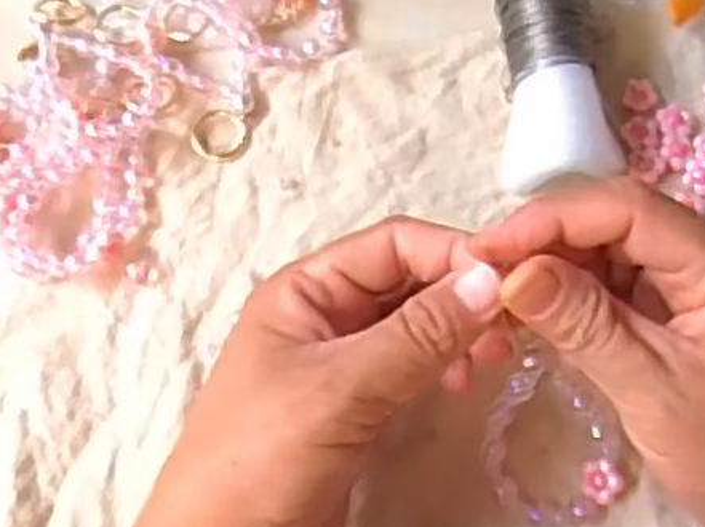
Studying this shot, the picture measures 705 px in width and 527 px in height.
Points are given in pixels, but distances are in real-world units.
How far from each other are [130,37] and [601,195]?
244 mm

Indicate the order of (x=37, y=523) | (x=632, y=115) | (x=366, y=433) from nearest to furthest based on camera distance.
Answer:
(x=366, y=433) < (x=37, y=523) < (x=632, y=115)

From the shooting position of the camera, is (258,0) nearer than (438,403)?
No

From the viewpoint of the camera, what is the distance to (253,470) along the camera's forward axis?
11.00 inches

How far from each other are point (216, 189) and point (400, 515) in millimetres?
149

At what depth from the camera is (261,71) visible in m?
0.422

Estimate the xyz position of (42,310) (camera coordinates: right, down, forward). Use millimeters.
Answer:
(-117, 17, 393)

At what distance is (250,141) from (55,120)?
0.250ft

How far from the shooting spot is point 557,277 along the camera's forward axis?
0.920 feet

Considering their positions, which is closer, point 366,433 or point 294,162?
point 366,433

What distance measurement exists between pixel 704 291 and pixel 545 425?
105 mm

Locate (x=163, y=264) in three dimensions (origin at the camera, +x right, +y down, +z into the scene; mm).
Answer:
(-73, 0, 399)

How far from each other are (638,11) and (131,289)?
240 mm

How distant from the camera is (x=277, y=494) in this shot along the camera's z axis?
0.921 ft

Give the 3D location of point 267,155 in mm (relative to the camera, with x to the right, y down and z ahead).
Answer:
(-35, -45, 412)

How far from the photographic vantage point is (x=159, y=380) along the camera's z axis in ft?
1.251

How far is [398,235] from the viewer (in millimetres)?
314

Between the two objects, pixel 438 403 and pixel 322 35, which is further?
pixel 322 35

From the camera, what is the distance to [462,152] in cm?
40.6

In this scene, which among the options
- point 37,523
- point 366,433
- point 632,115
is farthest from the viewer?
point 632,115

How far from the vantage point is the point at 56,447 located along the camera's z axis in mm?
374

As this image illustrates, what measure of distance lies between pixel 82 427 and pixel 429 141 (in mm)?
173

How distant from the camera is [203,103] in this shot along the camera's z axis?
419mm
